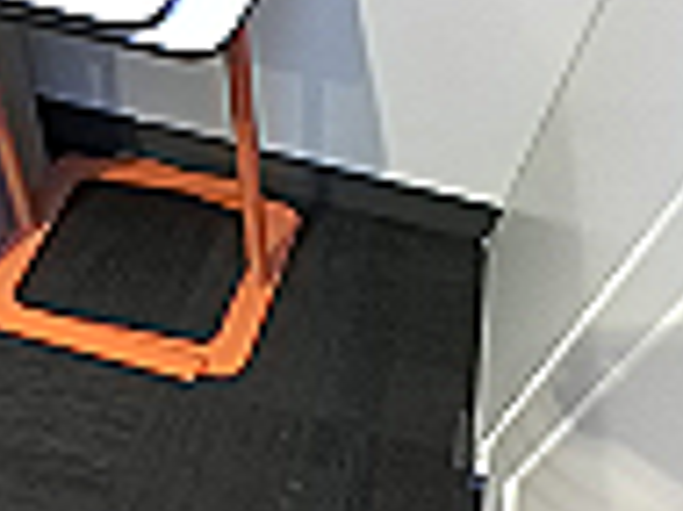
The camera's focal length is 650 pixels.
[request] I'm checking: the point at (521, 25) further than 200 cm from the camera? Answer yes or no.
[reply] no
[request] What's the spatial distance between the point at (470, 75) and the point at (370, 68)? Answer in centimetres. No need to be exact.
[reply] 18 cm
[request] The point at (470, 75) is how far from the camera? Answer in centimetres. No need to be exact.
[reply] 115 cm
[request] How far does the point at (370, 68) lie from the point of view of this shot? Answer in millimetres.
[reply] 1183 mm
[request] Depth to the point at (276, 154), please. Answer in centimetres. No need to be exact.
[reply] 134 cm
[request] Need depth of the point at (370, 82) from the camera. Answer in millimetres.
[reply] 1204 mm
